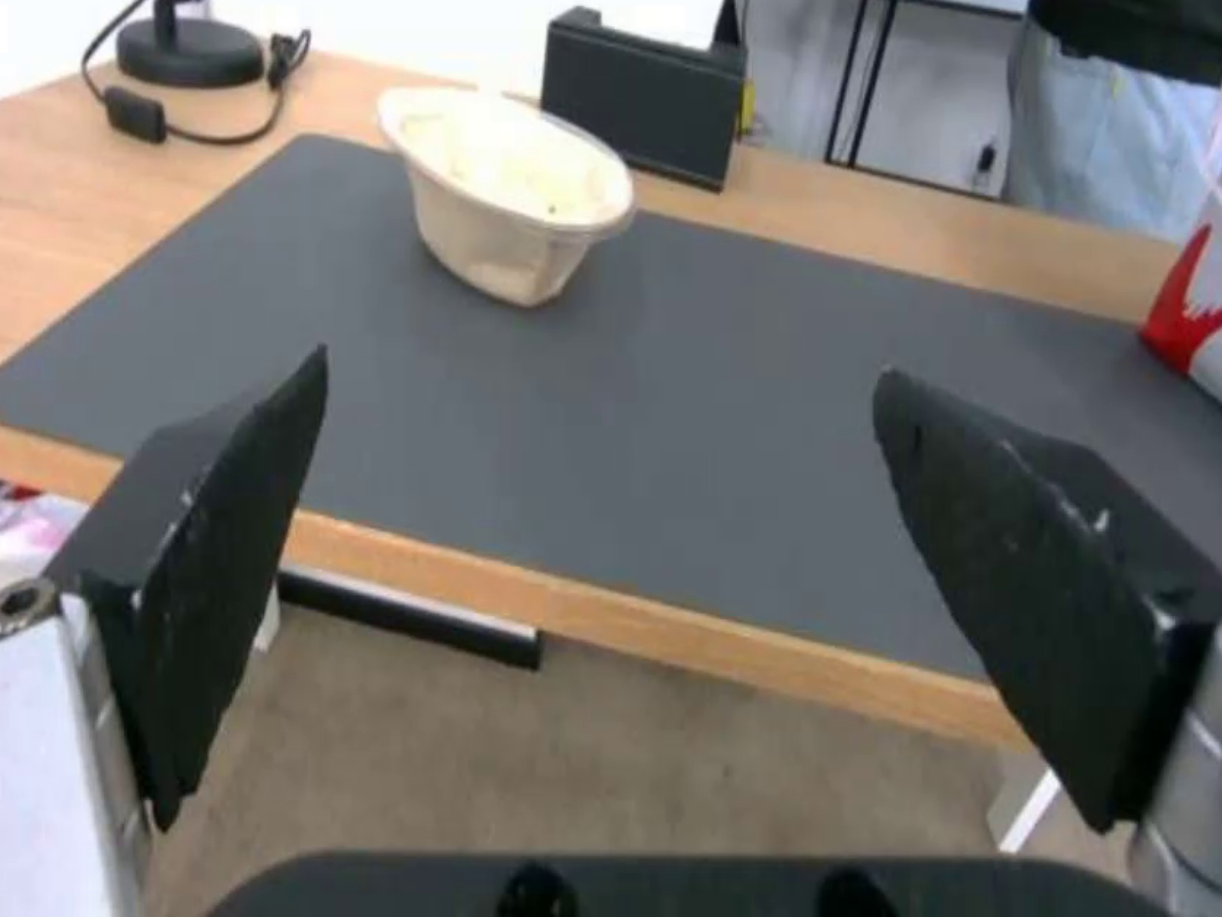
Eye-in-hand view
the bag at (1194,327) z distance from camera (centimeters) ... 53.0
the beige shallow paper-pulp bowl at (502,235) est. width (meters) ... 0.145
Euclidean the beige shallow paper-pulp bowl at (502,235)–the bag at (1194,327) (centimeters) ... 52.6
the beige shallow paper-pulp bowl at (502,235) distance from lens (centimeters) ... 44.0
